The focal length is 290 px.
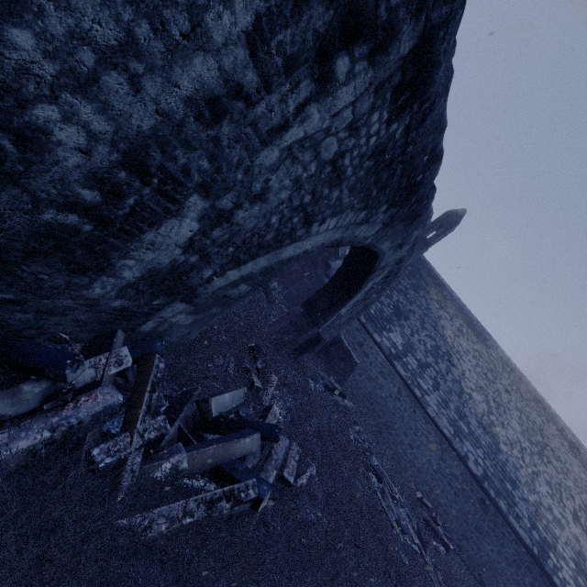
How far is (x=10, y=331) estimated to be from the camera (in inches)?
80.5

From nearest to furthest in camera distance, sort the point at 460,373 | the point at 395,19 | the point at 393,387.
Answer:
the point at 395,19, the point at 393,387, the point at 460,373

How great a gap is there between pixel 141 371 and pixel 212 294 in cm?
106

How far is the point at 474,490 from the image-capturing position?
12.8 meters

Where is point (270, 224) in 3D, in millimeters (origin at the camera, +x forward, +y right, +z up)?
(2811, -224, 663)

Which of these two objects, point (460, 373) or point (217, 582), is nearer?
point (217, 582)

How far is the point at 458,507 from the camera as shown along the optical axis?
42.0ft

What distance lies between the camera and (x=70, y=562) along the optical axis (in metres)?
1.64

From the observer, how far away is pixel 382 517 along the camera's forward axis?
639 centimetres

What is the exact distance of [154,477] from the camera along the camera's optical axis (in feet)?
8.41

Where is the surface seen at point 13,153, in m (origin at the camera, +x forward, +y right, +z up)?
(1.22, -1.16, 0.58)

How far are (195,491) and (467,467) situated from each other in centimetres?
1434

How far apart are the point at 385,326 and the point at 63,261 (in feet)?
48.5

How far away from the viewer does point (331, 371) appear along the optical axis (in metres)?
12.3

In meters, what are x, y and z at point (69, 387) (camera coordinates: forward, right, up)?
(2.28, -1.74, -0.73)

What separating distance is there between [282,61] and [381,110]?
110cm

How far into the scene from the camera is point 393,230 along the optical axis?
496 centimetres

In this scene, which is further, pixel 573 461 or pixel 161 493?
pixel 573 461

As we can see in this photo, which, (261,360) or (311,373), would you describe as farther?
(311,373)

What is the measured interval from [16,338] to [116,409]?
0.88 meters

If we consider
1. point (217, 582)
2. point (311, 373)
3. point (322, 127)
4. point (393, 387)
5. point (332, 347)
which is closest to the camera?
point (322, 127)

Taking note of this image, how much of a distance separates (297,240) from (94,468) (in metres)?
2.70

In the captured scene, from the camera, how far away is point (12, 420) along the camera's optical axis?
2.08 m
